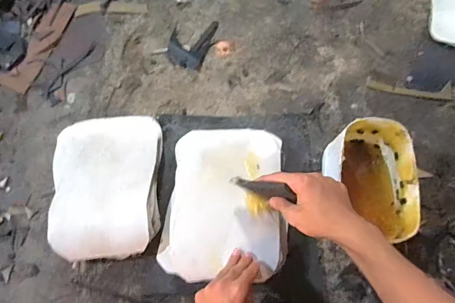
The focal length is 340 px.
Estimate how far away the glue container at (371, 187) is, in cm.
58.9
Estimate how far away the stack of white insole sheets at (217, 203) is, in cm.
59.4
